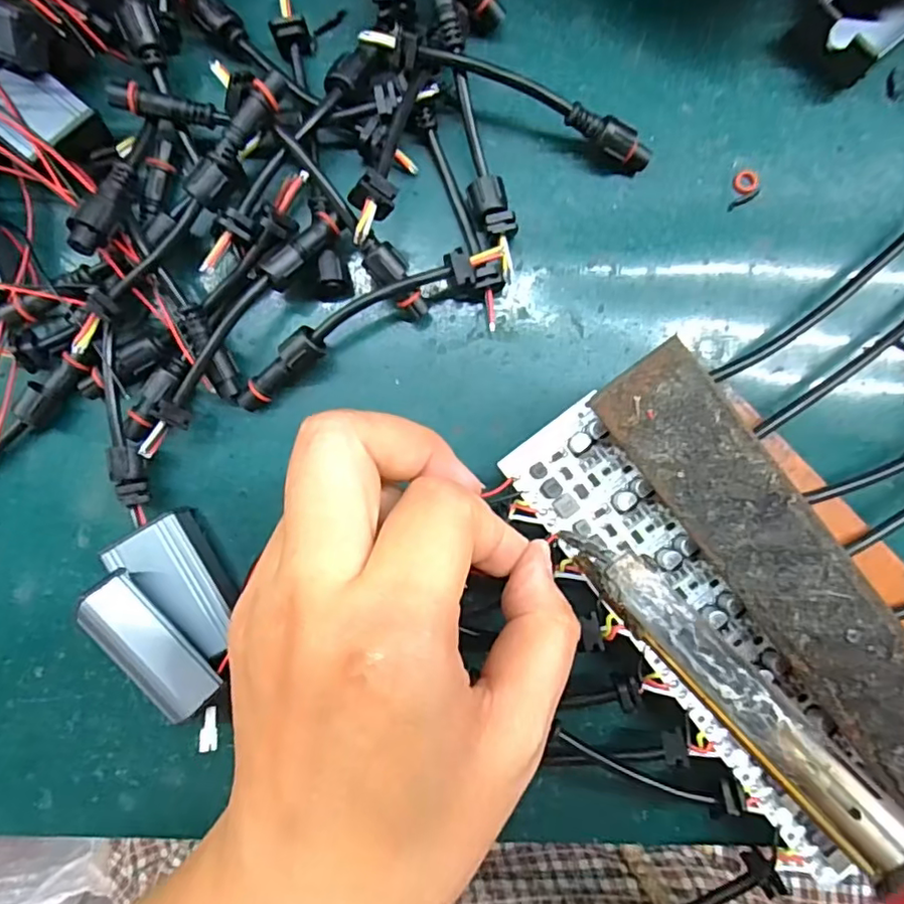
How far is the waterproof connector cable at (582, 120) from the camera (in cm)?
20.4
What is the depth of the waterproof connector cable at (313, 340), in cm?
20.9
